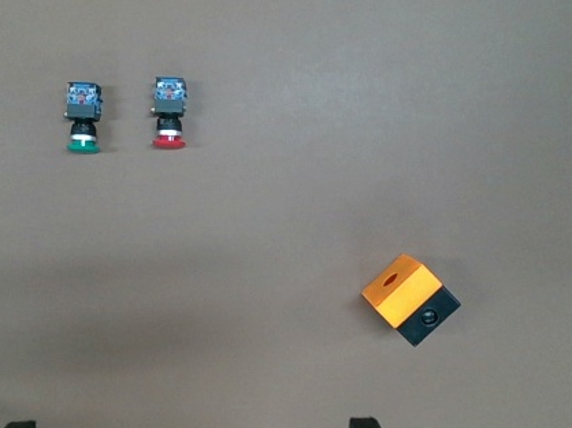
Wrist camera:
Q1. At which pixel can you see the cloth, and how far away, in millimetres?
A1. No cloth in view, so I can't say.

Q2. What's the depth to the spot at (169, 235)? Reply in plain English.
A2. Close to 645 mm.

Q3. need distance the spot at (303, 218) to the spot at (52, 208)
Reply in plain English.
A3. Best guess: 310 mm.

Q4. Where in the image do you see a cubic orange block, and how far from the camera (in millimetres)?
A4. (412, 300), 600 mm

